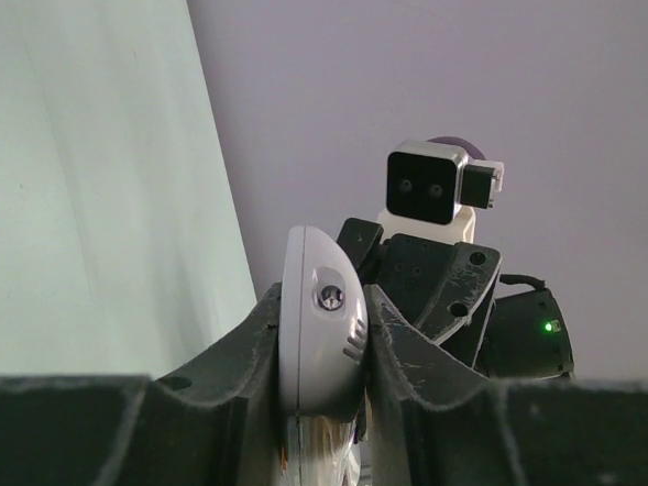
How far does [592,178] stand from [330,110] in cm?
46.5

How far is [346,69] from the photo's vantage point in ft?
2.790

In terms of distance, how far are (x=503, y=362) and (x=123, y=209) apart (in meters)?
0.396

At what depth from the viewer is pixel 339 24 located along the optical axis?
0.853 meters

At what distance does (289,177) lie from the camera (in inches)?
34.15

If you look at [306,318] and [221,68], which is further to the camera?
[221,68]

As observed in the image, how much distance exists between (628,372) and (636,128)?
1.342ft

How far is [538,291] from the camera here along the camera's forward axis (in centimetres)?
30.6

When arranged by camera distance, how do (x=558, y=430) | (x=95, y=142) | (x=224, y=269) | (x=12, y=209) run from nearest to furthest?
(x=558, y=430) < (x=12, y=209) < (x=95, y=142) < (x=224, y=269)

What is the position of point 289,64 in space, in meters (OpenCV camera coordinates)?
(-0.062, -0.329, 0.868)

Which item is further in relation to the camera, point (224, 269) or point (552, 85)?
point (552, 85)

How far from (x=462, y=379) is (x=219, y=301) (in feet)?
2.072

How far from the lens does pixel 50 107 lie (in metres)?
0.421

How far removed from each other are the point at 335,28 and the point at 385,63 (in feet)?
0.378

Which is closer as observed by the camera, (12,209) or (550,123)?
(12,209)

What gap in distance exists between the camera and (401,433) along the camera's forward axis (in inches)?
2.71

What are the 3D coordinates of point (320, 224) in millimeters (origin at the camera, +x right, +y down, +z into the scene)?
(-5, -33, 859)

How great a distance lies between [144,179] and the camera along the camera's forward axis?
1.824ft

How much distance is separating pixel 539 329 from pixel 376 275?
0.114m

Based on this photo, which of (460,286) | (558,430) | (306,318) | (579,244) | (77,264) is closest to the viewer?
(558,430)

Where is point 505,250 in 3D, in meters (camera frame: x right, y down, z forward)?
(0.313, 0.012, 0.807)

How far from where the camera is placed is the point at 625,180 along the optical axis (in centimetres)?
77.2

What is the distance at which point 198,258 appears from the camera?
650 mm
